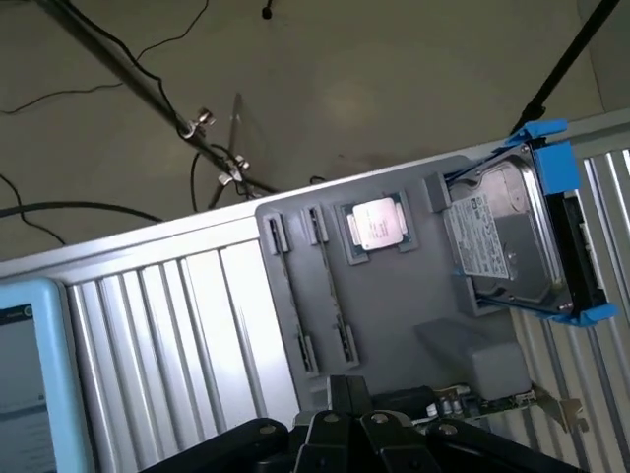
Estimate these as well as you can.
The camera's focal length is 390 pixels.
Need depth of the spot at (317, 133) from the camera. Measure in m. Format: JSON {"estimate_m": 1.236}
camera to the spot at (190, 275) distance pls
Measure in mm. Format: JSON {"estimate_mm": 364}
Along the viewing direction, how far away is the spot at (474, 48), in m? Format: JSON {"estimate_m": 1.261}
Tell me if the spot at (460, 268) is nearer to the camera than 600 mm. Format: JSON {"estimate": true}
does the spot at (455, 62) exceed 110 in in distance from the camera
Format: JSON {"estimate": false}
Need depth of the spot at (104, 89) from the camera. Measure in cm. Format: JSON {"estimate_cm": 124.3}
